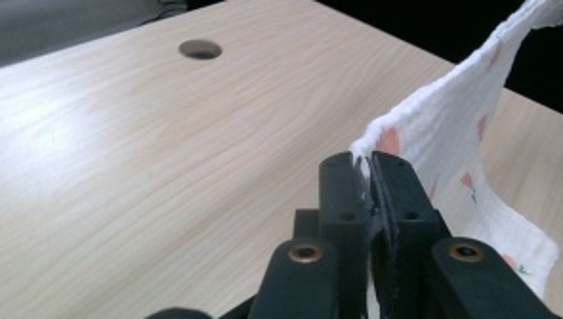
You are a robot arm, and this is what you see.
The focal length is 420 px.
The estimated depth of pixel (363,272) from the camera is 8 cm.
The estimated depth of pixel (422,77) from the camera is 52 cm.
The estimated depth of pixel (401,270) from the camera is 8 cm.
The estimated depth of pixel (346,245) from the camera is 8 cm.
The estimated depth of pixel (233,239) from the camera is 31 cm.
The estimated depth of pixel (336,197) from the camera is 9 cm.
